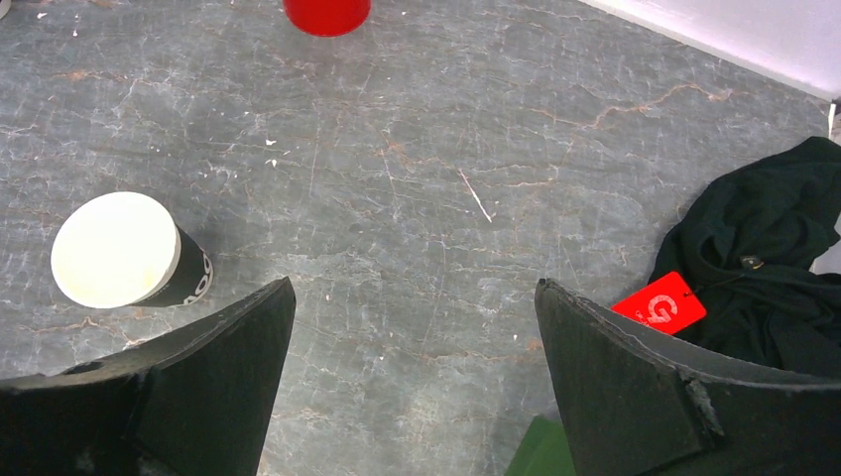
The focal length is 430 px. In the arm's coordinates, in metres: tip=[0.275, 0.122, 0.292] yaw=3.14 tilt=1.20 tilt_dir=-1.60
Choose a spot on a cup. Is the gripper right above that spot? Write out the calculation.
Cup: at (127, 260)
Where the gripper would land: (397, 345)
Gap right in the image ≈ -0.204 m
Gap up in the image ≈ 0.053 m
Image right, in the arm's axes = (cos(yaw), sin(yaw)) = (cos(3.14), sin(3.14)) = (-1.000, 0.002)
Image up, in the arm's axes = (-sin(yaw), cos(yaw)) = (-0.002, -1.000)
Move = gap right × image right + gap up × image up = -0.204 × (-1.000, 0.002) + 0.053 × (-0.002, -1.000) = (0.204, -0.053) m
New position = tip + move = (0.275, 0.122) + (0.204, -0.053) = (0.479, 0.069) m
Distance to move = √(0.204² + (-0.053)²) = 0.211 m
Lined up (within 0.02 m)? 0.211 ≥ 0.02, so no
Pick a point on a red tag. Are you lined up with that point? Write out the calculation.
Red tag: at (663, 306)
Where the gripper would land: (397, 345)
Gap right in the image ≈ 0.259 m
Gap up in the image ≈ 0.035 m
Image right, in the arm's axes = (cos(yaw), sin(yaw)) = (cos(3.14), sin(3.14)) = (-1.000, 0.002)
Image up, in the arm's axes = (-sin(yaw), cos(yaw)) = (-0.002, -1.000)
Move = gap right × image right + gap up × image up = 0.259 × (-1.000, 0.002) + 0.035 × (-0.002, -1.000) = (-0.259, -0.034) m
New position = tip + move = (0.275, 0.122) + (-0.259, -0.034) = (0.016, 0.088) m
Distance to move = √((-0.259)² + (-0.034)²) = 0.261 m
Lined up (within 0.02 m)? 0.261 ≥ 0.02, so no
